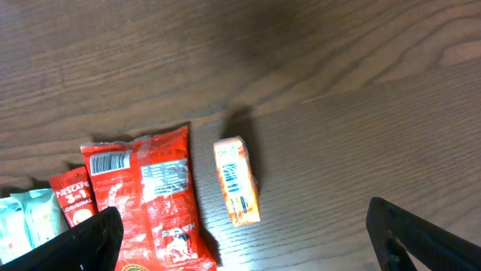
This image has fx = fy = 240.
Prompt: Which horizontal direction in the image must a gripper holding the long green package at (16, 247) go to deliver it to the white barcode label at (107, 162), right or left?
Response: right

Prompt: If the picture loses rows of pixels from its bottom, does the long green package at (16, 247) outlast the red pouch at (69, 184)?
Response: no

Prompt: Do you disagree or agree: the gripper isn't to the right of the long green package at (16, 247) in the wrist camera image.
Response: disagree

